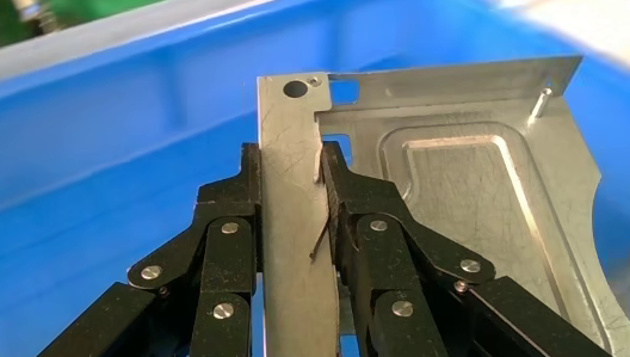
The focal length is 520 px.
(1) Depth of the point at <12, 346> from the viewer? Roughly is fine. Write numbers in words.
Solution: twenty-one centimetres
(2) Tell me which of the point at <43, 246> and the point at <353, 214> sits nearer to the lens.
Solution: the point at <353, 214>
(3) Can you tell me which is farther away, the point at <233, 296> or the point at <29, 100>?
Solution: the point at <29, 100>
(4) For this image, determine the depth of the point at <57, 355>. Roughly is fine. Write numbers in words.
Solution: eight centimetres
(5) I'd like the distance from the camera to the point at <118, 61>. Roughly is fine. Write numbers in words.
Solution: twenty-six centimetres
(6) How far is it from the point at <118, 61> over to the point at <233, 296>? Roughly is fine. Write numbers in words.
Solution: twenty centimetres
